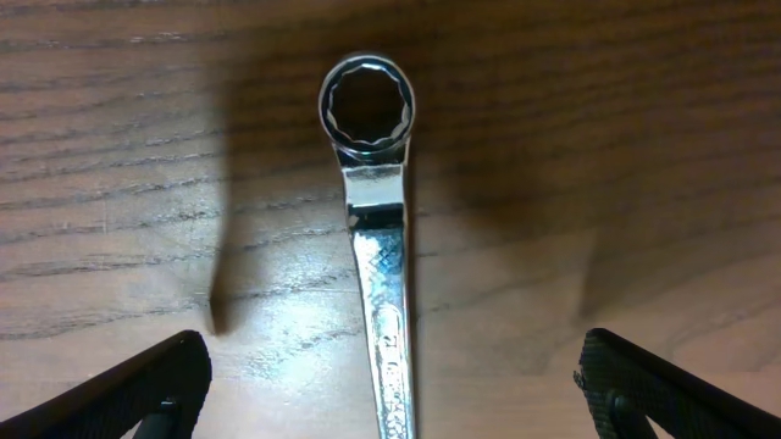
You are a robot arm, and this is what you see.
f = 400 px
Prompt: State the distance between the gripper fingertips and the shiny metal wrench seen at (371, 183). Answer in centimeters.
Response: approx. 4.5 cm

